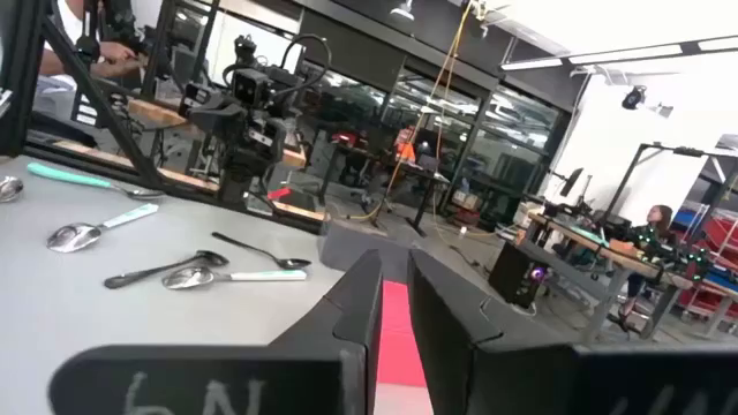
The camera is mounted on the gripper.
The approach-axis offset between the TCP and the silver spoon at pixel [188, 278] is 0.299 metres.
Lining the jaws up with the silver spoon at pixel [188, 278] requires a translation of 0.229 metres to the left and 0.192 metres down.
